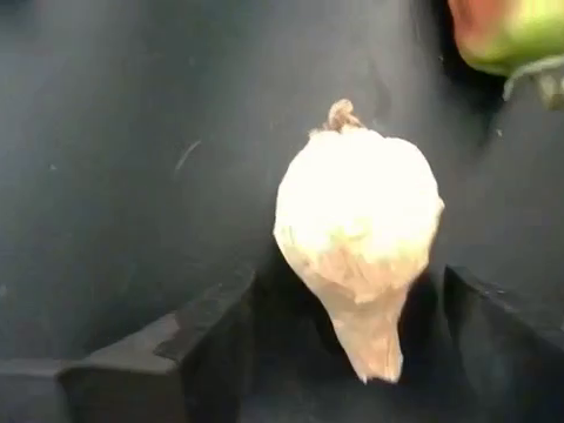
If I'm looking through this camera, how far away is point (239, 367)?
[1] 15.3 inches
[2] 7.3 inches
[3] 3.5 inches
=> 3
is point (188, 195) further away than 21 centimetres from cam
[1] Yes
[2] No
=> 2
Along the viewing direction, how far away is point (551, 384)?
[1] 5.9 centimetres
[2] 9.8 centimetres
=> 1
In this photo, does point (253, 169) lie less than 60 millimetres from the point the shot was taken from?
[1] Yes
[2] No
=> 2
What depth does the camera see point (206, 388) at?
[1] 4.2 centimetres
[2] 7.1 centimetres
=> 2
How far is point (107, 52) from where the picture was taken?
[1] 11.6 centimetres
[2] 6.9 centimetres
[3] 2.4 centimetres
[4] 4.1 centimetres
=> 1
